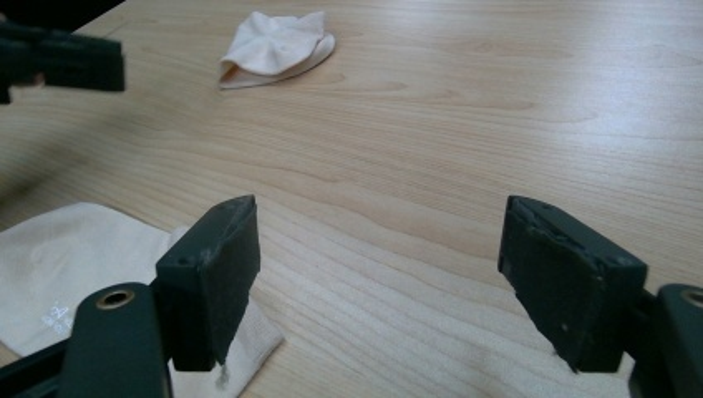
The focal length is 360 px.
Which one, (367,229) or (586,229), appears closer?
(586,229)

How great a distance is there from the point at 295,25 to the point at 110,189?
0.194m

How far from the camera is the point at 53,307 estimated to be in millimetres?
188

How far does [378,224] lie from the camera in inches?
7.23

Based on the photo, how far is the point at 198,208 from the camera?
0.710 ft

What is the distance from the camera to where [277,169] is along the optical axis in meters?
0.224

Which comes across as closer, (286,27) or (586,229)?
(586,229)

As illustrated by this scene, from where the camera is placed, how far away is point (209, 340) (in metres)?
0.069

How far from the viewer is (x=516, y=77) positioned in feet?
0.774

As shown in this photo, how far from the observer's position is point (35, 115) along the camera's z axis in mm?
336

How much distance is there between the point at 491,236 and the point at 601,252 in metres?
0.102

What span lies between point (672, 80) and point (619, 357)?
0.217 m

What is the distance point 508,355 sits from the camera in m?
0.135

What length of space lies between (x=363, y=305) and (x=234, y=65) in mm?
226

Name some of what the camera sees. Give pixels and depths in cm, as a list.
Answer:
- pale pink sock (67, 267): 20.5 cm

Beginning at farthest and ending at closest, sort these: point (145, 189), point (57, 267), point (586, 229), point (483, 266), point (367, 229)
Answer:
point (145, 189) > point (57, 267) > point (367, 229) > point (483, 266) > point (586, 229)

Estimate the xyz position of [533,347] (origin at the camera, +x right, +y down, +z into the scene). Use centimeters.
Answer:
(6.9, 5.6, 13.5)

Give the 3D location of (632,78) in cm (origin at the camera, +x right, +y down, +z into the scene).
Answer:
(16.9, -7.2, 21.4)
